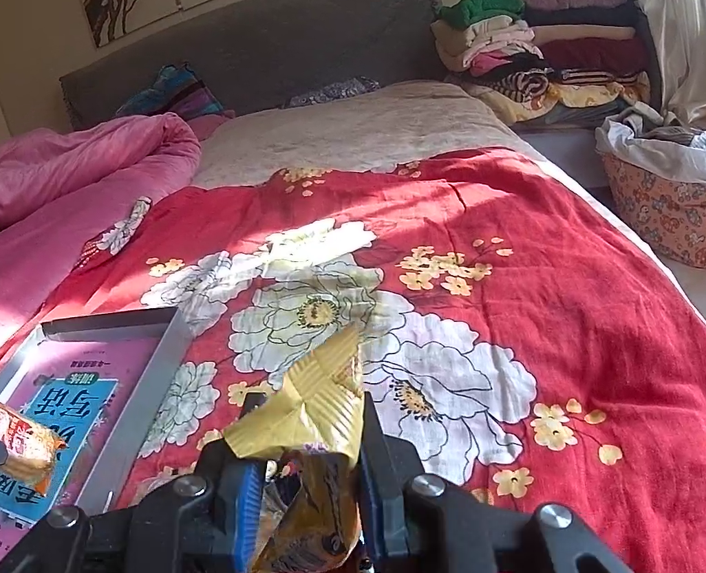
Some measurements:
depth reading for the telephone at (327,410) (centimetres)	telephone not visible
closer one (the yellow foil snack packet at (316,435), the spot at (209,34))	yellow foil snack packet at (316,435)
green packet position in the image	not in this picture
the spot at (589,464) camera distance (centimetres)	20.4
